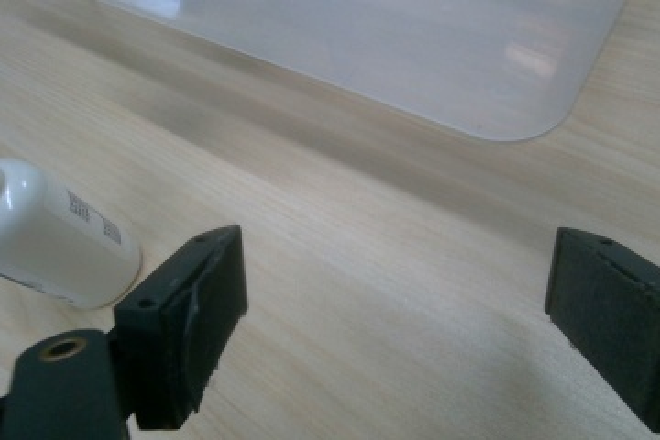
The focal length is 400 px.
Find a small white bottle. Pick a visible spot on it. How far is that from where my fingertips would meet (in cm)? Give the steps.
Where the fingertips would meet: pixel (390, 243), depth ≈ 11.2 cm
Small white bottle: pixel (46, 242), depth ≈ 11.2 cm
Ahead = object depth - fingertip depth = 11.2 - 11.2 = 0.0 cm
Right of the fingertips ≈ -9.7 cm
Down from the fingertips ≈ 0.0 cm
Total distance = sqrt(ahead^2 + right^2 + down^2) = sqrt(0.0^2 + (-9.7)^2 + 0.0^2) = 9.7 cm
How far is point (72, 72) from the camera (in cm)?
21.5
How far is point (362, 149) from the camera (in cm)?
16.3
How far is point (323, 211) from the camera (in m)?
0.15
